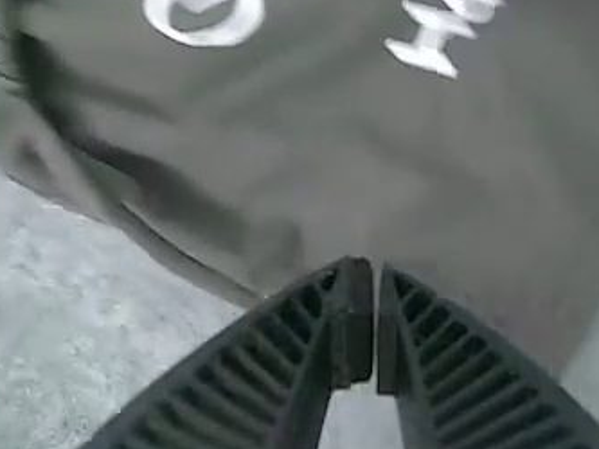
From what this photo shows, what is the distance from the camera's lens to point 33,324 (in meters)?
0.277

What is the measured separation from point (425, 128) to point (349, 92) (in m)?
0.026

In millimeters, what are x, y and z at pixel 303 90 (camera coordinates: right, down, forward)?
(1, -40, 245)

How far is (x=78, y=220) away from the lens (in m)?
0.264

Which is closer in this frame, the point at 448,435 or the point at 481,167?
the point at 448,435

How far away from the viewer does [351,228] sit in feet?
0.838

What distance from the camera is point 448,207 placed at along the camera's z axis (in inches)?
9.85

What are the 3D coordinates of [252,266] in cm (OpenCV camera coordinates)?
(-1.4, 1.3, 26.2)

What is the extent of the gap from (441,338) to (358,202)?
140 millimetres

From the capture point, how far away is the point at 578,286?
25.3cm

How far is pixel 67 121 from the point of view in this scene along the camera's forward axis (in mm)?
255

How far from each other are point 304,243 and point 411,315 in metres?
0.136

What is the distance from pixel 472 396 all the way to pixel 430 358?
0.51 inches

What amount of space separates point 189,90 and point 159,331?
0.258 ft

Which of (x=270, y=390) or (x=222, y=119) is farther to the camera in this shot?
(x=222, y=119)

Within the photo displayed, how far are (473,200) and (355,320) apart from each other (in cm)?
13.4

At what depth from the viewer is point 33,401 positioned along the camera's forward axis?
0.934 ft

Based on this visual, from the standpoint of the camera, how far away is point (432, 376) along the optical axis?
0.108 m

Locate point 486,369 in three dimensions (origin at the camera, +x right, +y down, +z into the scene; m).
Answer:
(0.025, 0.020, 0.109)

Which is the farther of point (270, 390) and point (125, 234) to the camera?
point (125, 234)

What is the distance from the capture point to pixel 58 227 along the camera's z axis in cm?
26.6
